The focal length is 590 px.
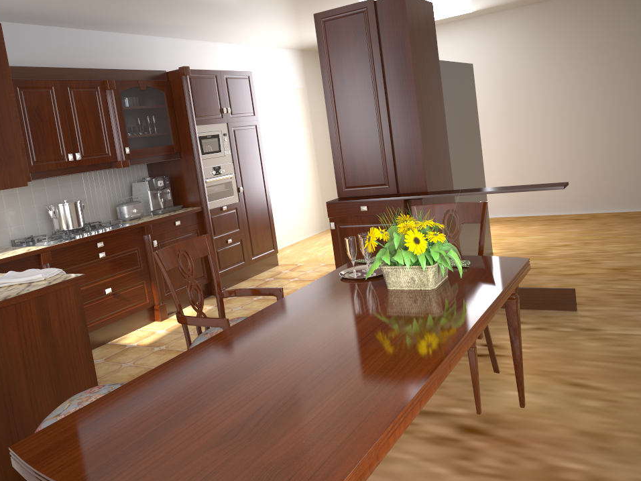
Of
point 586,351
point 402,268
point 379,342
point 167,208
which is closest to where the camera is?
point 379,342

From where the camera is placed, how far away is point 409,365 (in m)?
1.39

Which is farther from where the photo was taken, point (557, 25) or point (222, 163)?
point (557, 25)

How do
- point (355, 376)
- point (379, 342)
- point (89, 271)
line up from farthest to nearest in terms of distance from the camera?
point (89, 271) > point (379, 342) > point (355, 376)

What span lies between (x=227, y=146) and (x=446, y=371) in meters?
4.52

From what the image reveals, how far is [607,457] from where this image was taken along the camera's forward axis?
7.35 ft

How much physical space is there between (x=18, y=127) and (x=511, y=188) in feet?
9.22

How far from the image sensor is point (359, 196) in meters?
4.49

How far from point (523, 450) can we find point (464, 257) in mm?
780

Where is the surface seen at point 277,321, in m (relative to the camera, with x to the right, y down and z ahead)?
(-0.13, 0.25, 1.86)

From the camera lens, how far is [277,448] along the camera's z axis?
111 centimetres

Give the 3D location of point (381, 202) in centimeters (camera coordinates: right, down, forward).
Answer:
(43, -27, 422)

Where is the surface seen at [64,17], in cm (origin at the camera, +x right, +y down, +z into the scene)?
(-196, -170, 444)

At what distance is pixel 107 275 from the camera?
4.41 metres

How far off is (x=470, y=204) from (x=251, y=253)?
142 inches

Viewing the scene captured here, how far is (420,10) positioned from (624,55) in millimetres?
3303

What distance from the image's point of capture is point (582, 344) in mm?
3257

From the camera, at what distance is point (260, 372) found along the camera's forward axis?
1472 mm

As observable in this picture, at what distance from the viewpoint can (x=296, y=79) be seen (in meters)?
7.65

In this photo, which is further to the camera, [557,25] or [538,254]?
[557,25]

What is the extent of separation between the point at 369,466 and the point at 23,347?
1.99 m

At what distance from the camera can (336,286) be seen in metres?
2.17

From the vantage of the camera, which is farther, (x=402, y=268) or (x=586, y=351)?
(x=586, y=351)
